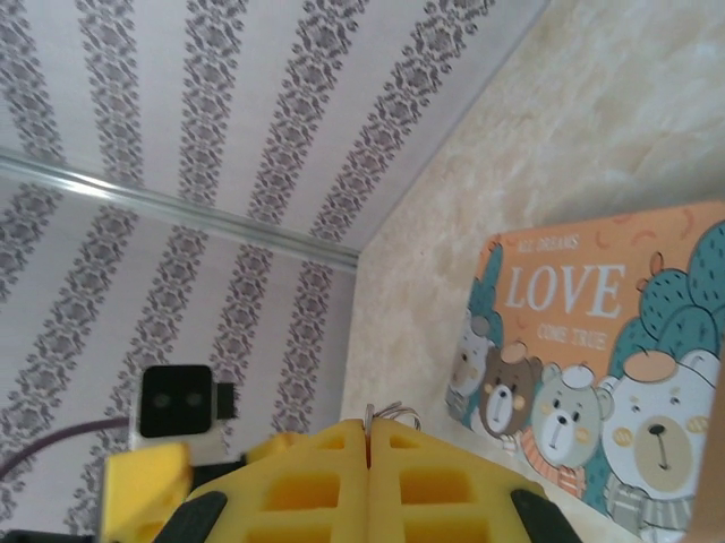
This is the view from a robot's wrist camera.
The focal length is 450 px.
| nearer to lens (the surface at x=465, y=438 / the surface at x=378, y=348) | the surface at x=465, y=438 |
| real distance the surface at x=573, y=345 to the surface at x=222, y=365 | 0.71 metres |
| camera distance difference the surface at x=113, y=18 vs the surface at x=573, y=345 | 0.36 metres |
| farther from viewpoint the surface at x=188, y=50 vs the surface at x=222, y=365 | the surface at x=222, y=365 |
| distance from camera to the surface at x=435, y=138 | 0.68 metres |
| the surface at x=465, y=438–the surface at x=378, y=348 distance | 0.28 metres |
